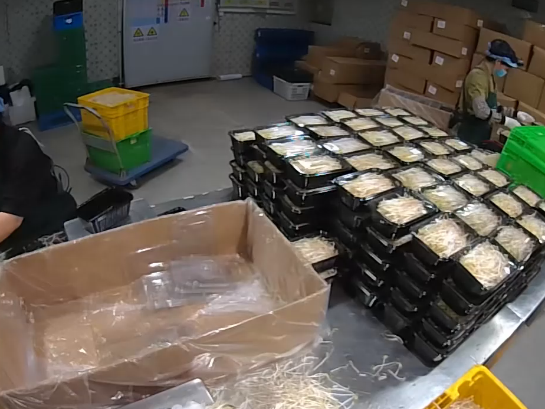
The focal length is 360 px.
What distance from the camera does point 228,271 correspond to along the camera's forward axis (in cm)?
106.3

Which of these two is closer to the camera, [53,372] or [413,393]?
[53,372]

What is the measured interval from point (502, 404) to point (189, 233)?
0.97m

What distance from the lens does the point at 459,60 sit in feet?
12.45

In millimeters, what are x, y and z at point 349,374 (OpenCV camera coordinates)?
(187, 410, 801)

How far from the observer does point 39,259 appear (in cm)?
79.5

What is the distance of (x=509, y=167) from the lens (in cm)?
166.6

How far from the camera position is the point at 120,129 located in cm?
254.8

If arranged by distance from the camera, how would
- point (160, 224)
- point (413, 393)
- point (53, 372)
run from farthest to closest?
point (160, 224), point (413, 393), point (53, 372)

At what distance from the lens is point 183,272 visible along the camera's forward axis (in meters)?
1.00

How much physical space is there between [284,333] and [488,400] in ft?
1.89

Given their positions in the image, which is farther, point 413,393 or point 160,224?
point 160,224

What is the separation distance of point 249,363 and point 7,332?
0.58 metres

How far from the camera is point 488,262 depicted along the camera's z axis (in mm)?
717

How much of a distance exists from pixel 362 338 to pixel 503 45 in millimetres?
2531

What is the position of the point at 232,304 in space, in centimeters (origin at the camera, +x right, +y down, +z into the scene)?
(-10.9, 26.8, 95.2)

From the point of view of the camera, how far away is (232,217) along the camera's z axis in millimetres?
1045

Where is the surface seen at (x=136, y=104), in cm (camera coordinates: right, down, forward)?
(-105.5, -79.0, 261.8)

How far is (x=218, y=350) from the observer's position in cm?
67.6

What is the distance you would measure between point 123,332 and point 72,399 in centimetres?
31.7

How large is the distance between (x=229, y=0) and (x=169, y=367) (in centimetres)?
684.2

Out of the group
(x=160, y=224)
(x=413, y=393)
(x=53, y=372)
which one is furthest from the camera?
(x=160, y=224)
